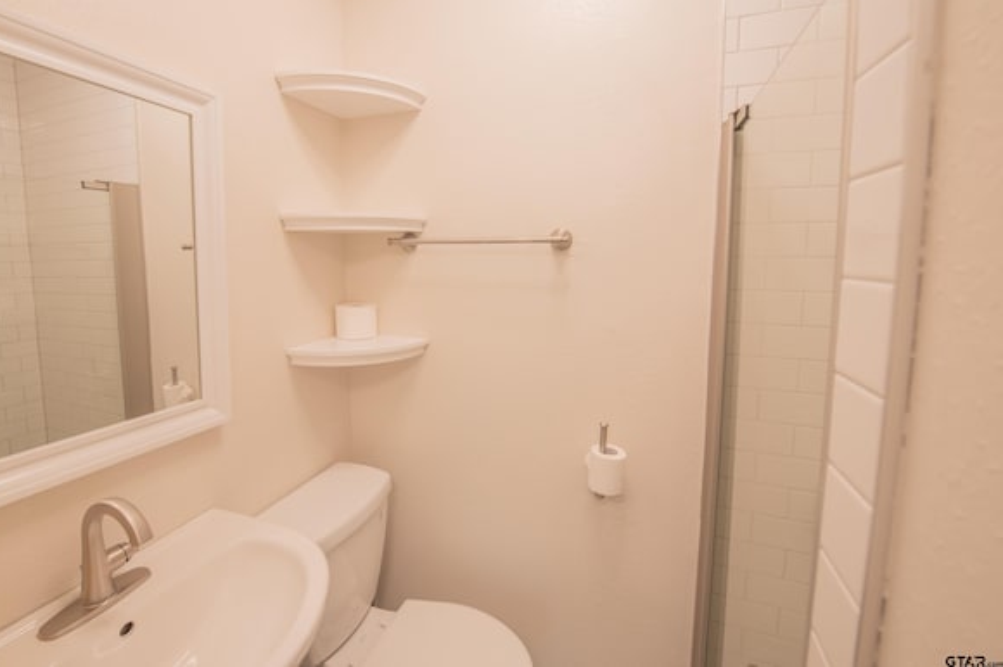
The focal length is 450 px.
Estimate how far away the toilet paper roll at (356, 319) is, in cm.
140.9
